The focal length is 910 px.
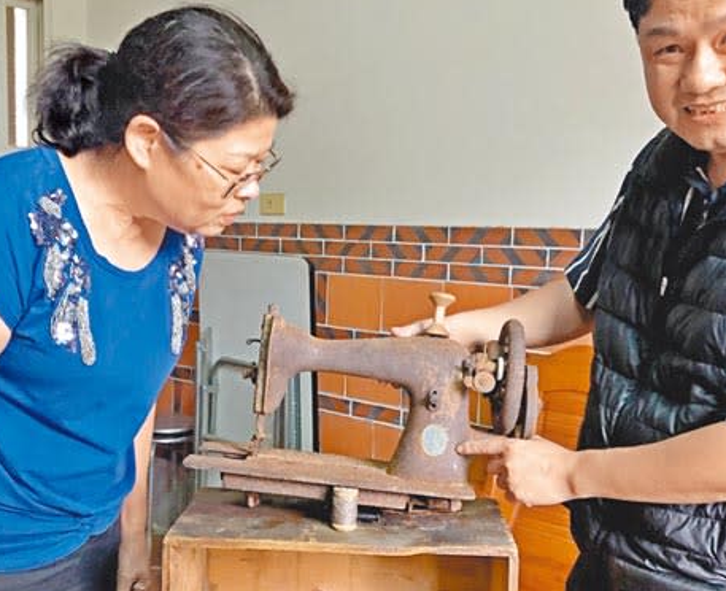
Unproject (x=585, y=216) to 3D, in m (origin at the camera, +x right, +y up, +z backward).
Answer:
(0.66, 0.23, -2.69)

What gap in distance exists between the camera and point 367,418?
3.31m

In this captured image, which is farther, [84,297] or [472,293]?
[472,293]

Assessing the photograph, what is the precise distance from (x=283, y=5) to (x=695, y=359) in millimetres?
2865

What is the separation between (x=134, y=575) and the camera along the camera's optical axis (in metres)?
1.52

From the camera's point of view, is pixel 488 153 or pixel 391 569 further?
pixel 488 153

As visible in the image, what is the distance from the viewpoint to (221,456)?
1.20m

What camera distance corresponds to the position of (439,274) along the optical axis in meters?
3.06

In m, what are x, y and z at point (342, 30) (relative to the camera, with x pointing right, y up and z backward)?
(-0.07, 0.97, -3.38)

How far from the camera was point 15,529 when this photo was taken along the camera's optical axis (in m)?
1.27

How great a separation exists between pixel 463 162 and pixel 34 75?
1.83 meters

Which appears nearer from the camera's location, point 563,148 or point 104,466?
point 104,466

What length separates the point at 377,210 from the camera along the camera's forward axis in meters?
3.29

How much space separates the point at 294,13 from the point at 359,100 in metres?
0.51

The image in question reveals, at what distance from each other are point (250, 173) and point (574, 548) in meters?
1.40

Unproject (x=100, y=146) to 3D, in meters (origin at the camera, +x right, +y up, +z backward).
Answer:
(-0.36, 0.20, -1.27)

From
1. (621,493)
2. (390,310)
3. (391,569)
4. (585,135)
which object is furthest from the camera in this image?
(390,310)

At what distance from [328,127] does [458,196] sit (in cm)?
68

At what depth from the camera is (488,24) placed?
9.51 ft

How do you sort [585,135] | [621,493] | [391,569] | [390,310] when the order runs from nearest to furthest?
[621,493], [391,569], [585,135], [390,310]

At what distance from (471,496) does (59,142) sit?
0.75 meters

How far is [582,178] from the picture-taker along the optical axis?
2686mm

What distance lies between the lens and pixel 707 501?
1.06 meters
